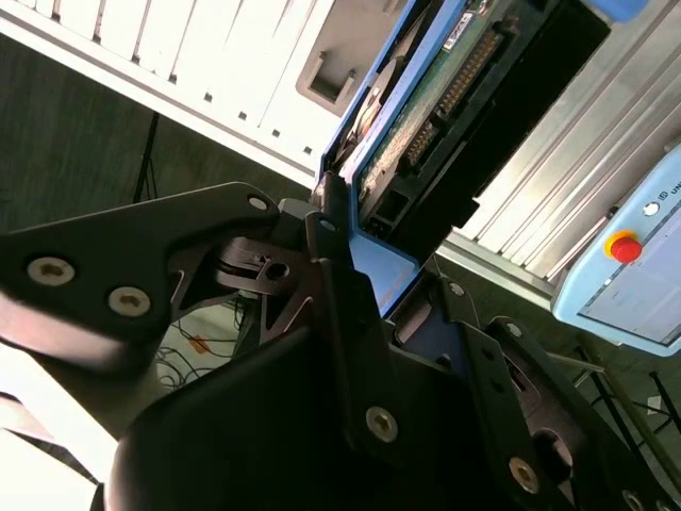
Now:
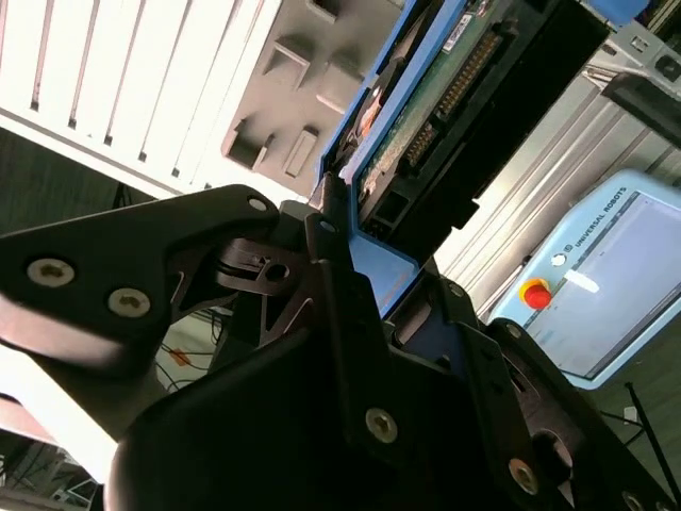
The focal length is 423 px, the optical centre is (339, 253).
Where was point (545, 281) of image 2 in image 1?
[634, 233]
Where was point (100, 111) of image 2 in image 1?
[167, 44]
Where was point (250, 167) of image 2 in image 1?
[333, 102]
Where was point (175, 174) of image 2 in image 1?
[241, 117]
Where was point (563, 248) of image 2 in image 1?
[657, 196]
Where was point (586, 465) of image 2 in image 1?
on the gripper
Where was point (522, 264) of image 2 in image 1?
[608, 216]
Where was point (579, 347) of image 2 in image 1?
[658, 309]
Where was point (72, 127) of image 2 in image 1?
[135, 63]
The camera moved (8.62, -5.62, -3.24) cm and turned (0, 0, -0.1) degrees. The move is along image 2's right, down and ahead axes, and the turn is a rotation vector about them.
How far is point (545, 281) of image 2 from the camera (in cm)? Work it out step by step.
In image 1: (634, 233)
Lens distortion: small
Without the rotation = (634, 233) rotated by (0, 0, 0.1) degrees = (634, 234)
Shift in x = 634 - 545 = 89 px
Pixels from centre = 634 - 339 = 295 px
Depth = (focal length * move right - pixels from centre * move ahead) / shift = (423 * 8.62 - 295 * (-3.24)) / 89 = (3646.26 - (-955.8)) / 89 = 4602.06 / 89 = 51.7 cm
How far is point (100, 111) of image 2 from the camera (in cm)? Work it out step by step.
In image 1: (167, 44)
Lens distortion: small
Without the rotation = (167, 44) rotated by (0, 0, 0.1) degrees = (167, 44)
Shift in x = 167 - 100 = 67 px
Pixels from centre = 167 - 339 = -172 px
Depth = (focal length * move right - pixels from centre * move ahead) / shift = (423 * 8.62 - (-172) * (-3.24)) / 67 = (3646.26 - 557.28) / 67 = 3088.98 / 67 = 46.1 cm
